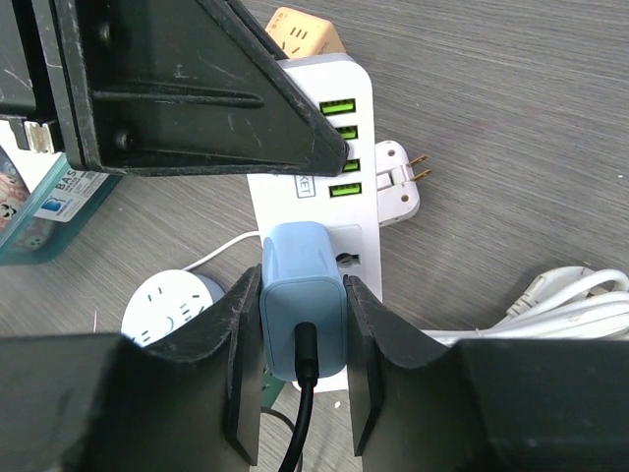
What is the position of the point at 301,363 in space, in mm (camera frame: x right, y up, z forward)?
(-4, -38, 115)

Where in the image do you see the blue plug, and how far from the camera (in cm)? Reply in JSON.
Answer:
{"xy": [303, 295], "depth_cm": 12.1}

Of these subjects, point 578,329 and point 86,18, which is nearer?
point 86,18

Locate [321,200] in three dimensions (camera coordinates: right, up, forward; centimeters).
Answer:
(0.2, 1.4, 14.9)

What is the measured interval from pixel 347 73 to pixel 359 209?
0.05 meters

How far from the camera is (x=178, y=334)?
0.07m

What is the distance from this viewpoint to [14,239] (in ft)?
1.23

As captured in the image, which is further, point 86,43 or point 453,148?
point 453,148

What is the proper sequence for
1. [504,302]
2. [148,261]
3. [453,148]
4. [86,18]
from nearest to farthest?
[86,18] → [504,302] → [453,148] → [148,261]

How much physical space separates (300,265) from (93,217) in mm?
407

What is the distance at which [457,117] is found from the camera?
31.0 cm

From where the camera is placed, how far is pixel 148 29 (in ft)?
0.36

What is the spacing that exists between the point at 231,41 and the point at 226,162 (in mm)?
37

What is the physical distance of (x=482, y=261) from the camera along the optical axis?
282 mm

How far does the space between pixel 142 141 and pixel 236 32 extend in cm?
4.6

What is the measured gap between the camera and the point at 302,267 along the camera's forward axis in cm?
12.4

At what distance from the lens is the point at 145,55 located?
0.11 m

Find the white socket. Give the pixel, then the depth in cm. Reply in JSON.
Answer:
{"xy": [367, 220], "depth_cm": 15.4}

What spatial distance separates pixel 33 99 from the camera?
0.10 m
